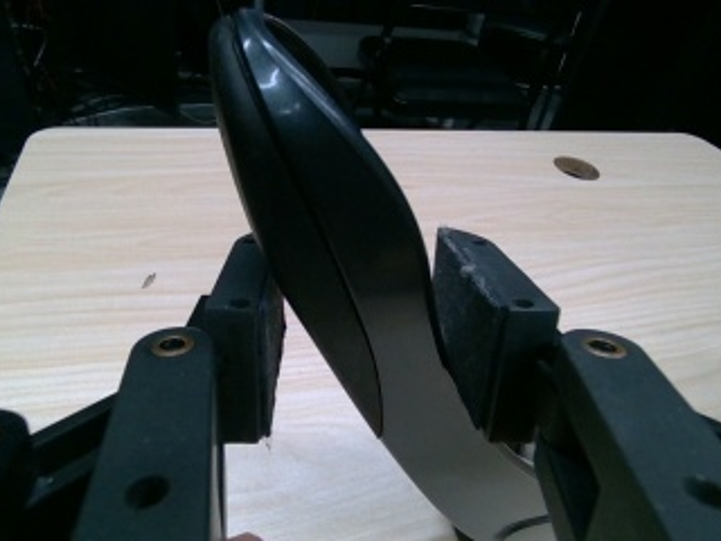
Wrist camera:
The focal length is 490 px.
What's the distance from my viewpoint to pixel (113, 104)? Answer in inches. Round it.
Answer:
66 inches
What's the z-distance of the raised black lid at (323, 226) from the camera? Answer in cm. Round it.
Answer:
8 centimetres
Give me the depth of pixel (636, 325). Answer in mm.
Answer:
372 millimetres
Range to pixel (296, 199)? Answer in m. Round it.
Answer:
0.07 metres
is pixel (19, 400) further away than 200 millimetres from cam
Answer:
Yes
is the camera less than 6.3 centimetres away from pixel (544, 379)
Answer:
No
